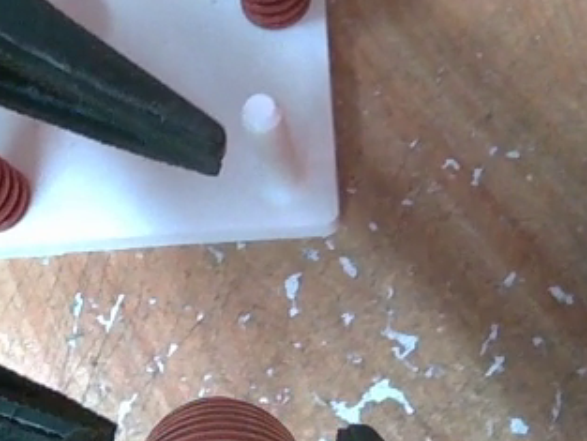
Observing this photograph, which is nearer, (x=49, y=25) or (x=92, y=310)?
(x=49, y=25)

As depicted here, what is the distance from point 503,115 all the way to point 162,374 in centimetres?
16.8

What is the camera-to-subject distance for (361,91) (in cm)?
30.6

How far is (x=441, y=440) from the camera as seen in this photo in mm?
261

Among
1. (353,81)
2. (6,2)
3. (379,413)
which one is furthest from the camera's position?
(353,81)

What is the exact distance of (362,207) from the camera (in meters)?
0.290

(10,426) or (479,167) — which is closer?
(10,426)

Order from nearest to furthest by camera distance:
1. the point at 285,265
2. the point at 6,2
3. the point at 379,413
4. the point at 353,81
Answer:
the point at 6,2, the point at 379,413, the point at 285,265, the point at 353,81

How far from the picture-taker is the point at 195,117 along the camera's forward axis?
4.19 inches

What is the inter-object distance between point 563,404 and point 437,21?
0.158 m

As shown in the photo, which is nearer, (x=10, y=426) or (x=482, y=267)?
(x=10, y=426)

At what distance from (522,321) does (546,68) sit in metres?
0.103

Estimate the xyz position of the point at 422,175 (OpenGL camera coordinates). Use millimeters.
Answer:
(50, 18, -291)

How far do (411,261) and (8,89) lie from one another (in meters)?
0.184

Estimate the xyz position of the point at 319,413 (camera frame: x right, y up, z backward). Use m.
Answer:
(0.009, -0.070, -0.268)

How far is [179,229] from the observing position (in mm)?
281

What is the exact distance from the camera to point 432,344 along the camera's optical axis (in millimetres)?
272

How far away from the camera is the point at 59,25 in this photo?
99 mm

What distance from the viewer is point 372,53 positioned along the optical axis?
0.310 metres

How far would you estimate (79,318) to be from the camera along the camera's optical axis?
0.949ft

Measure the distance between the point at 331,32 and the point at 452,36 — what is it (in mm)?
51

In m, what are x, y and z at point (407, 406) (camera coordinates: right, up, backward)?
(0.040, -0.066, -0.266)
